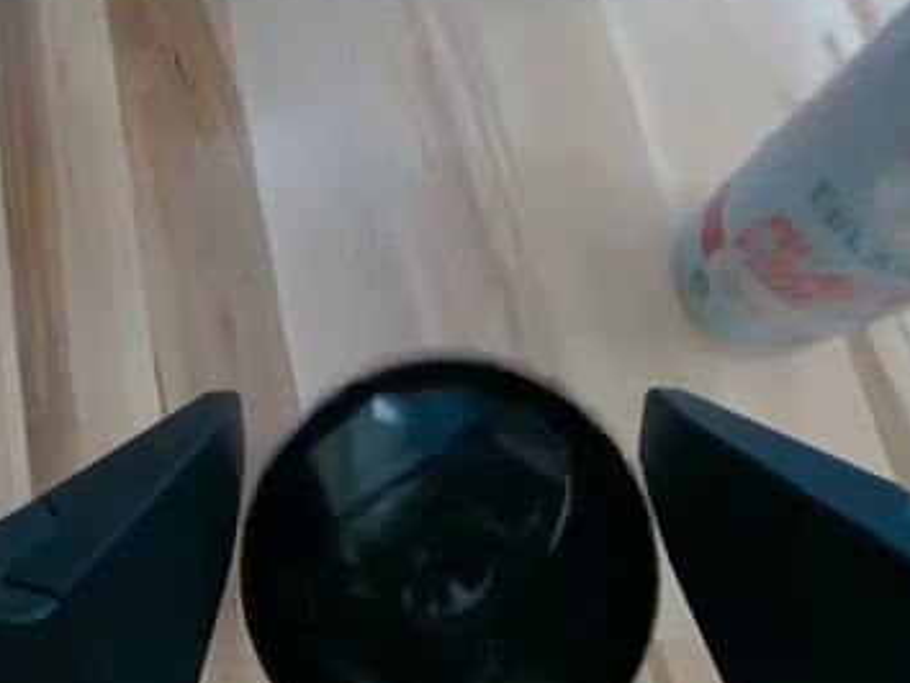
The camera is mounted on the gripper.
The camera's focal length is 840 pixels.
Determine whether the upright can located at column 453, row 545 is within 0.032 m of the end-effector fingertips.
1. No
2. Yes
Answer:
2
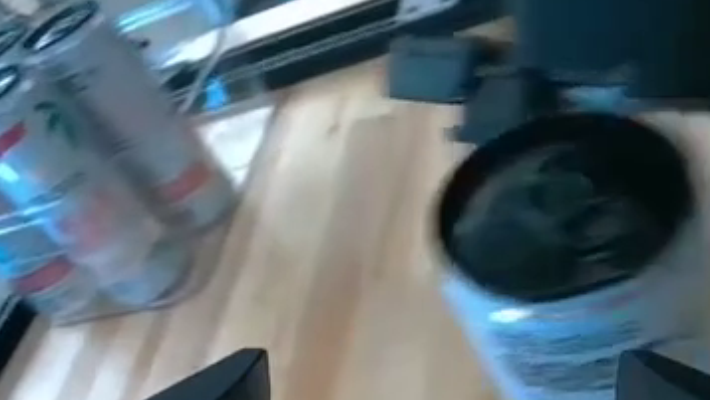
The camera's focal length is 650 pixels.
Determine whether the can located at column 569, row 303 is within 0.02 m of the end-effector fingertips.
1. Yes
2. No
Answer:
2
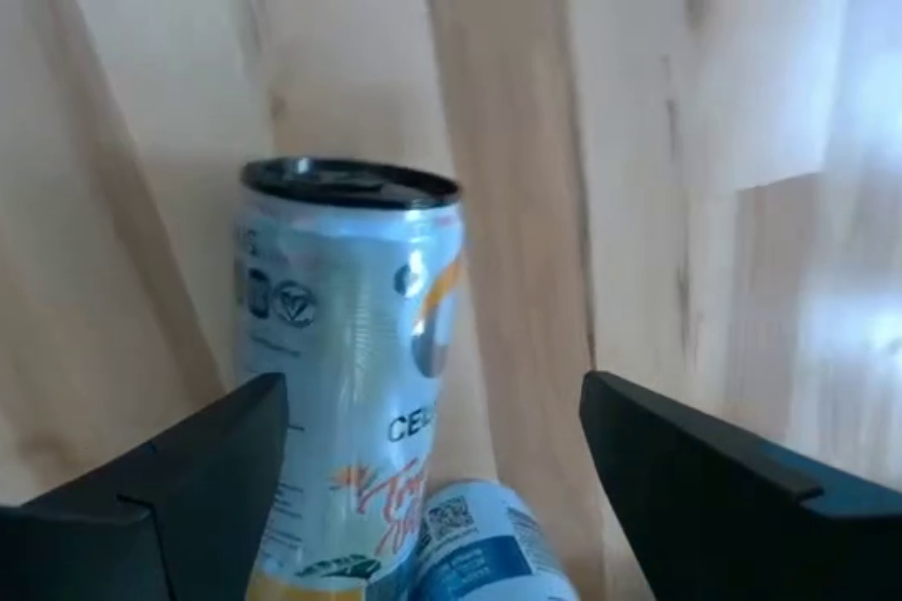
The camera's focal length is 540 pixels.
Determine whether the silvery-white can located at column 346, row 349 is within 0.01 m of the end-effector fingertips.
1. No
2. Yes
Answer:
1
